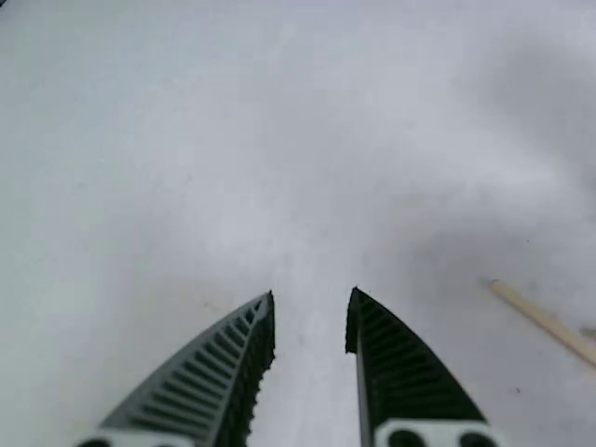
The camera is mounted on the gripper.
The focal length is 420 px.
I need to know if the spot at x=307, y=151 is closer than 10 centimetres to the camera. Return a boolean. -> false
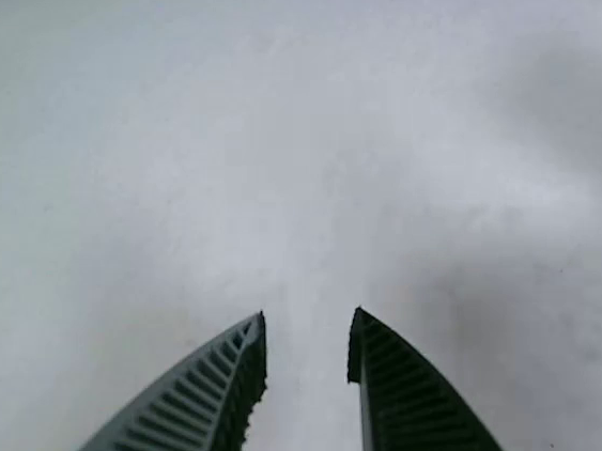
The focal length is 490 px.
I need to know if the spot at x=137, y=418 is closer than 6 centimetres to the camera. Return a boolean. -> false
